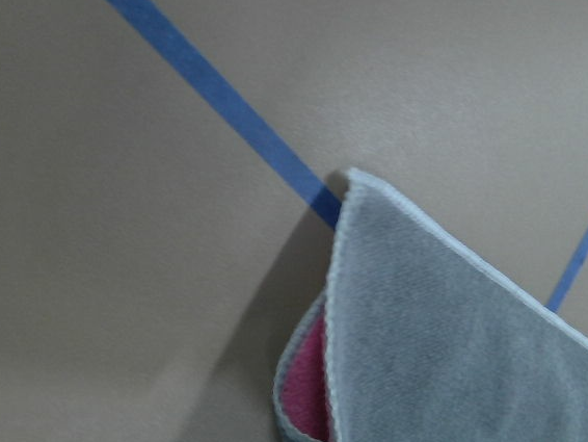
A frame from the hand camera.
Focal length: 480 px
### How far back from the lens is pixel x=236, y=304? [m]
The depth is 0.172 m.

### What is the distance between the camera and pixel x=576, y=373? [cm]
About 25.5 cm from the camera.

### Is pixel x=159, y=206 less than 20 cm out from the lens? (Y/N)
Y

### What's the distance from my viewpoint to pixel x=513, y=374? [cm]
Roughly 23.1 cm.

